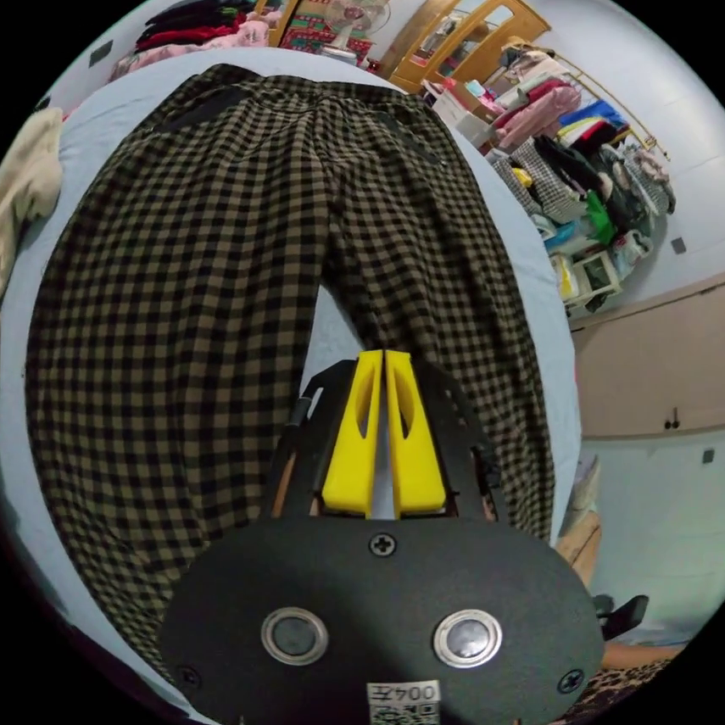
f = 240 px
Which one's nearer, pixel x=551, y=283 or pixel x=331, y=354? Tell me briefly.
Looks like pixel x=331, y=354.
Please compare pixel x=579, y=298 and pixel x=335, y=243 and say which is nearer to the camera. Answer in a sentence.
Pixel x=335, y=243 is closer.
Which sits closer to the camera, pixel x=239, y=287 or pixel x=573, y=460, in this frame? Answer in a sentence.
Pixel x=239, y=287 is closer to the camera.
Check: pixel x=424, y=351 nearer than 4 inches to camera?
Nope
Any idea how far pixel x=424, y=351 is from pixel x=331, y=354? Answer in a sentence.
It comes to 2.8 inches.
